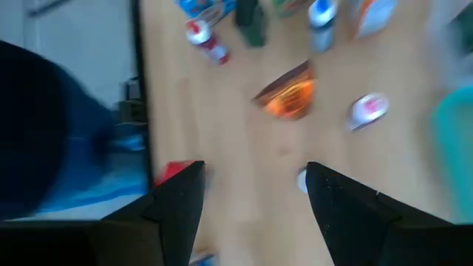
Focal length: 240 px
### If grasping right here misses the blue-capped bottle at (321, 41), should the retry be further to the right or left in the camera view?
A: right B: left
A

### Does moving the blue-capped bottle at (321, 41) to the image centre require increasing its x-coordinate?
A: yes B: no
B

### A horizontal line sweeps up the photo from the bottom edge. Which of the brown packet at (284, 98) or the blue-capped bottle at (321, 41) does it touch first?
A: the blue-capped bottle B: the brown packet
B

